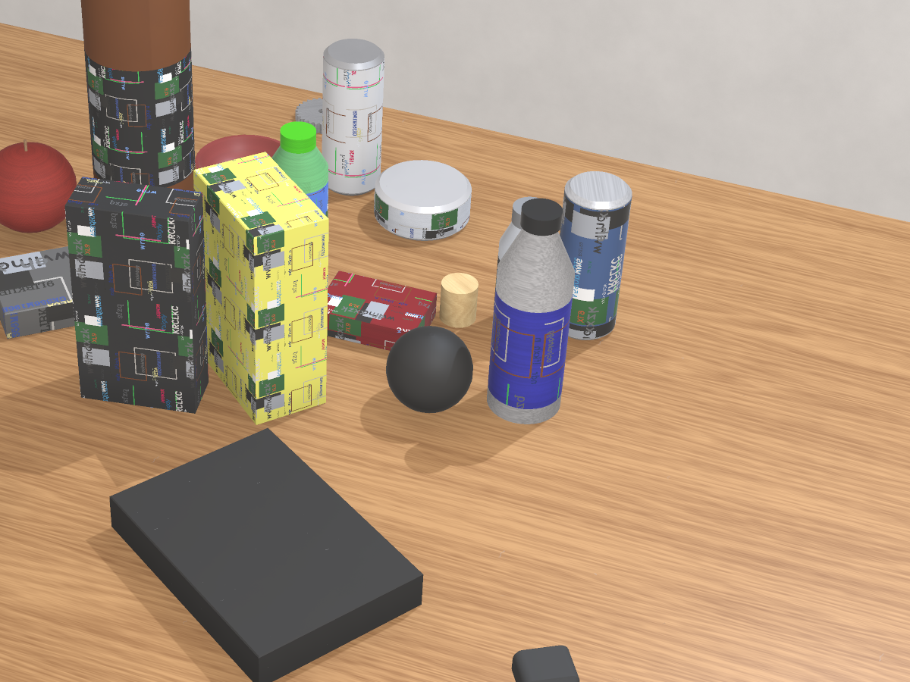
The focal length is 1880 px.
(1) Camera-to-can near (595, 248) range, in m? Return JSON.
Solution: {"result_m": 1.47}
(2) Camera-to-ball near (429, 369) range, in m? Return JSON.
Solution: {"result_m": 1.40}
(3) Camera-to-box near (375, 310) range, in m? Return JSON.
Solution: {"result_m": 1.51}
(4) Camera-to-point at (402, 561) range, in m? Return JSON.
Solution: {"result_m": 1.27}
